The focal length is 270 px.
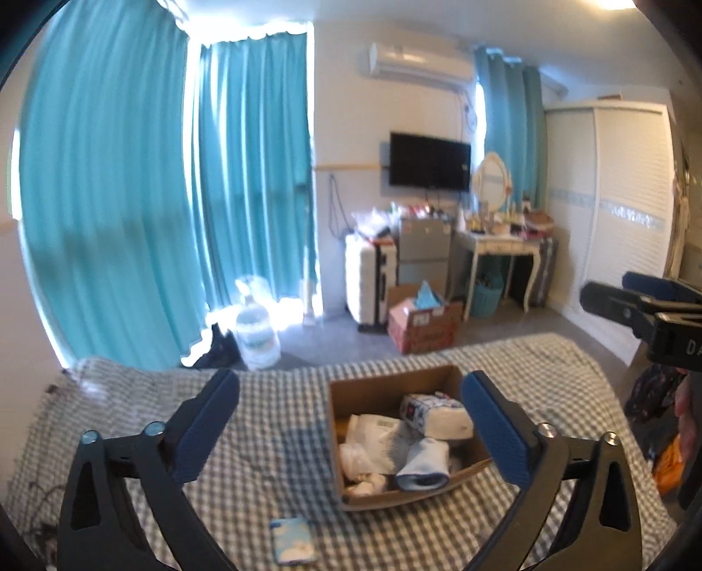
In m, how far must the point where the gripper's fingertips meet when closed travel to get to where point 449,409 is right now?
0.286

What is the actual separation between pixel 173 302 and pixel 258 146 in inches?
50.23

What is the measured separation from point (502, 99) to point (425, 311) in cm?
207.1

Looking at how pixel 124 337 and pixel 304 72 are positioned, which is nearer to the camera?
pixel 124 337

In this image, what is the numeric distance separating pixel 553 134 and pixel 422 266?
206.0 centimetres

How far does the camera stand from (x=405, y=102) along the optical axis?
5.503 feet

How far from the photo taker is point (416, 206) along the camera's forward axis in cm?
198.1

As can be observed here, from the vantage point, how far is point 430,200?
2.023 meters

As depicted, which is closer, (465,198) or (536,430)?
(536,430)

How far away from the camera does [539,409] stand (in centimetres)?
42.5

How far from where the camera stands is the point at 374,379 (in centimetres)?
40.8

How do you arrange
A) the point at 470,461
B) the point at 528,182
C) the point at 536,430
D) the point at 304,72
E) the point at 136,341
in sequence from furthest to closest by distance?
the point at 528,182, the point at 304,72, the point at 136,341, the point at 470,461, the point at 536,430

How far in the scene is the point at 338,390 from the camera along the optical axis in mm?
405

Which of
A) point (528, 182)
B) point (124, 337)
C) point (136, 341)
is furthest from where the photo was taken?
point (528, 182)

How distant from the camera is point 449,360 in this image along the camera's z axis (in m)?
0.604

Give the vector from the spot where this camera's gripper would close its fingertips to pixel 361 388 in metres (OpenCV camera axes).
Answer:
(0.022, 0.113, 0.282)

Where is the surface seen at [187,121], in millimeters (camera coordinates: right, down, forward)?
(-1199, -1304, 1445)

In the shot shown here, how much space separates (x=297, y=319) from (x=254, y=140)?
146.3 cm

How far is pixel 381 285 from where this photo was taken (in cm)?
184.2

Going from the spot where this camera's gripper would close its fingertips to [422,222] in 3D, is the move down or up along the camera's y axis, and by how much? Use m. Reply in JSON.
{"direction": "up", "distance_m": 0.530}

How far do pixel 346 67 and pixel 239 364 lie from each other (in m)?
2.282

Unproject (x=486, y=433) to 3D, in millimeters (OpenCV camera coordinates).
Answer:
(50, 49, 79)

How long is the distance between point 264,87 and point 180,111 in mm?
660

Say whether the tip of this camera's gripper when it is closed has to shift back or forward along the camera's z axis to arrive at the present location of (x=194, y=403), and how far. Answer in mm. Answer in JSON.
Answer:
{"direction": "back", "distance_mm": 55}

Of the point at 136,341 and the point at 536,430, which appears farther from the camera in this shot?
the point at 136,341

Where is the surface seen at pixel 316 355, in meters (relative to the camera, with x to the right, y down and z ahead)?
(-0.209, 0.395, 1.763)

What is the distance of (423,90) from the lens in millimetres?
1646
